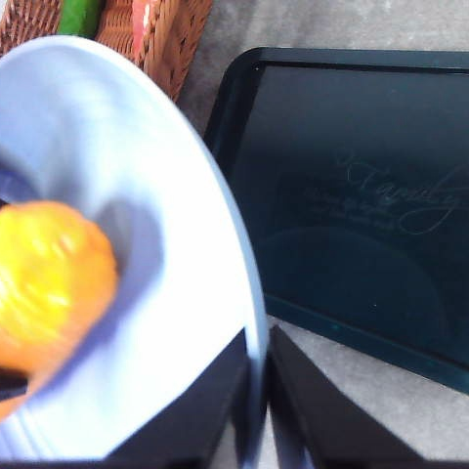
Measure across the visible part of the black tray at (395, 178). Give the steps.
Real size ~ 16.9 cm
Edges: (384, 51), (384, 359)
Apparent size = 359 - 51 = 308 px
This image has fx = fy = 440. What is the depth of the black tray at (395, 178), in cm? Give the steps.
Distance from the camera = focal length * real size / apparent size = 440 * 16.9 / 308 = 24.1 cm
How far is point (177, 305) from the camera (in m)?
0.144
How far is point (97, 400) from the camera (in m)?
0.158
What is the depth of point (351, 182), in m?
0.250
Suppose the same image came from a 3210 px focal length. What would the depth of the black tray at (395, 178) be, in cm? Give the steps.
Distance from the camera = focal length * real size / apparent size = 3210 * 16.9 / 308 = 176.1 cm
